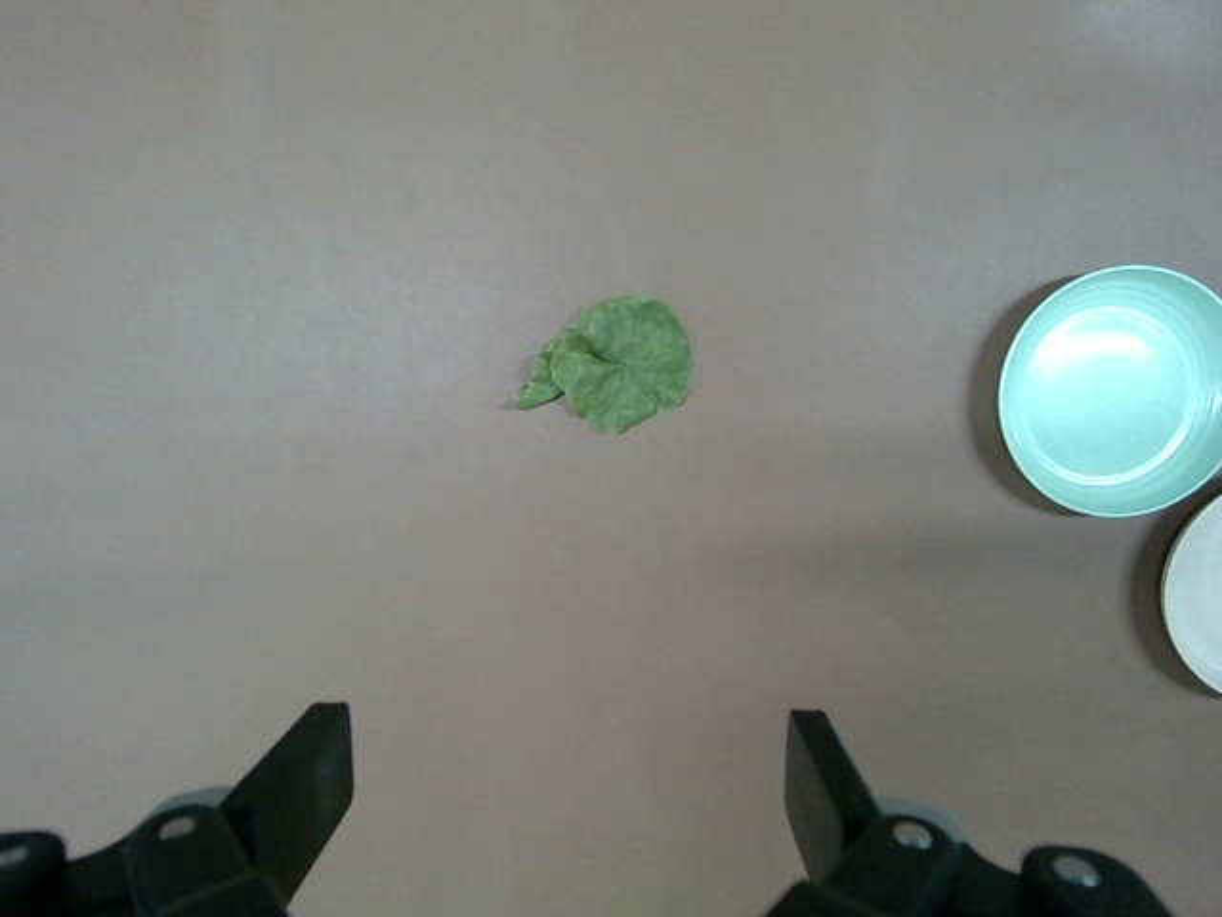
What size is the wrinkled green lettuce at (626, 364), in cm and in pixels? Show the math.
Actual size ≈ 12.0 cm
Edge pixels: (549, 344), (690, 382)
Size in the image = √((690 - 549)² + (382 - 344)²) = 146 px
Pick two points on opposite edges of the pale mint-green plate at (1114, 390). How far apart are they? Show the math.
Actual size ≈ 19.7 cm
Edge pixels: (1109, 268), (1109, 516)
Size in the image = 516 - 268 = 248 px
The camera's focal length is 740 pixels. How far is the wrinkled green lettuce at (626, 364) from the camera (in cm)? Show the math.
Depth = focal length · actual size / size in the image = 740 · 12.0 / 146 = 60.8 cm
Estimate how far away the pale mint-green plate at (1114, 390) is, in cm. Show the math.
Depth = focal length · actual size / size in the image = 740 · 19.7 / 248 = 58.8 cm
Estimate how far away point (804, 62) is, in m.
0.580
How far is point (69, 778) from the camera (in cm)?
66.2
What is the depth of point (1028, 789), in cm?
64.7
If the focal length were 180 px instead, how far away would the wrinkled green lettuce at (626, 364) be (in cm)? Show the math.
Depth = focal length · actual size / size in the image = 180 · 12.0 / 146 = 14.8 cm
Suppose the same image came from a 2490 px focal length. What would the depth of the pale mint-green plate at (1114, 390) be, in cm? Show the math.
Depth = focal length · actual size / size in the image = 2490 · 19.7 / 248 = 197.8 cm
